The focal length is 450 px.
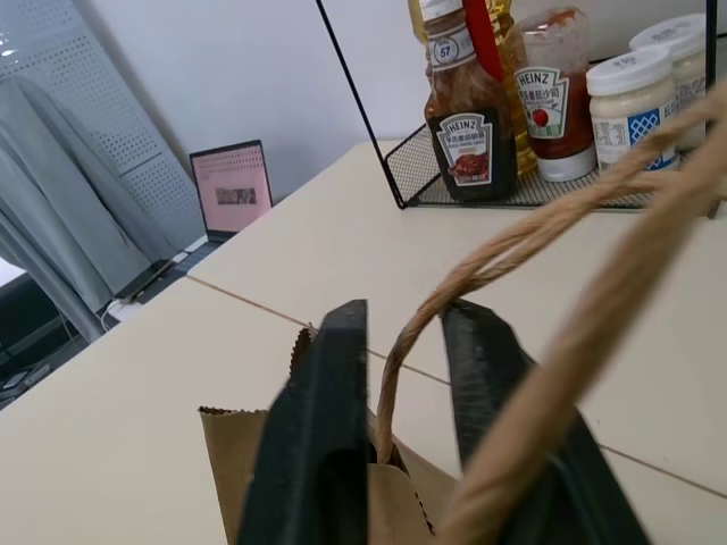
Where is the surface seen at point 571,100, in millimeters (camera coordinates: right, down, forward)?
(190, -153, 393)

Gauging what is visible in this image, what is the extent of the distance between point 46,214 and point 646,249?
145.8cm

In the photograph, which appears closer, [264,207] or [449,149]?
[449,149]

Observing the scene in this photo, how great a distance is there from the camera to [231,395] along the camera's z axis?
0.376m

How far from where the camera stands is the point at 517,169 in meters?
0.442

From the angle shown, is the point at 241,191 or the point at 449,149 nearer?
the point at 449,149

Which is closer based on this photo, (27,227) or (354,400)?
(354,400)

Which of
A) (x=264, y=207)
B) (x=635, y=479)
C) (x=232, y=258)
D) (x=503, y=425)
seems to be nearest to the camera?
(x=503, y=425)

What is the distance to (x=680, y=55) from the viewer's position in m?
0.333

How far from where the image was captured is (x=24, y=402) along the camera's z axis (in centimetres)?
52.4

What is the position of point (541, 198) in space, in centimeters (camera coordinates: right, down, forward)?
(18.0, -7.3, 43.5)

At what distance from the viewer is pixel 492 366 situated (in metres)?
0.078

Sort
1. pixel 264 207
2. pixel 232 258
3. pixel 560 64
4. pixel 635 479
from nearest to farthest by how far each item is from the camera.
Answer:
pixel 635 479, pixel 560 64, pixel 232 258, pixel 264 207

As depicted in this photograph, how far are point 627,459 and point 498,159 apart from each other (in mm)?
295

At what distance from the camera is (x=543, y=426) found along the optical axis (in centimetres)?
6.7

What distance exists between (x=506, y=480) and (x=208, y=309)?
508 millimetres

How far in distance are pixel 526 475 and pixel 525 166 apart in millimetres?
439

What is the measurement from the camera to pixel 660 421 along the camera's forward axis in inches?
8.70

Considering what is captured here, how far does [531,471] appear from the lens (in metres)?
0.063

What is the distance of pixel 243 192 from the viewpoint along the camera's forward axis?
1.023 meters

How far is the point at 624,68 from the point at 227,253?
52.5cm

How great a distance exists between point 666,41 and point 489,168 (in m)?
0.166

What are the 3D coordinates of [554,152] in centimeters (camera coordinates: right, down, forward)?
(18.9, -11.5, 42.5)
